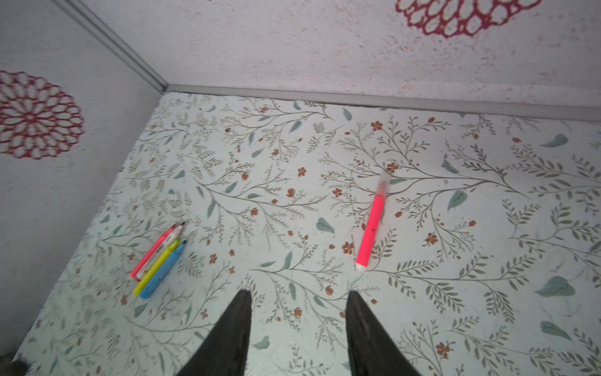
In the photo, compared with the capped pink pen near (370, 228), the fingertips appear lower.
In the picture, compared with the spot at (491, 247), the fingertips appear lower.
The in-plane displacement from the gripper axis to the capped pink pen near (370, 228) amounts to 10.2 cm to the right and 9.6 cm down.
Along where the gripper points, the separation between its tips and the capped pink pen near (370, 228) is 17.0 cm.
